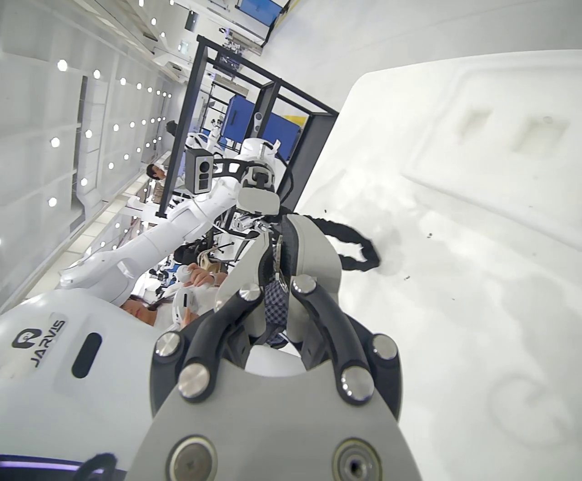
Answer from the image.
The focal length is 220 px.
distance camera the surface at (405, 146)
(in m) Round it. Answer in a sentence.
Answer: Looking through the camera, the surface at (405, 146) is about 0.44 m away.
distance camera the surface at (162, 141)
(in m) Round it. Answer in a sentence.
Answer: Looking through the camera, the surface at (162, 141) is about 6.06 m away.
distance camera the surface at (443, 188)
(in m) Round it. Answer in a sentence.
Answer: Looking through the camera, the surface at (443, 188) is about 0.32 m away.
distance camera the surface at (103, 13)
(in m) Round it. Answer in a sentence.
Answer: Looking through the camera, the surface at (103, 13) is about 3.62 m away.
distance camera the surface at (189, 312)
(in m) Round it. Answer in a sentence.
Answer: Looking through the camera, the surface at (189, 312) is about 0.84 m away.
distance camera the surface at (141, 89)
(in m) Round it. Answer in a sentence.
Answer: Looking through the camera, the surface at (141, 89) is about 5.47 m away.
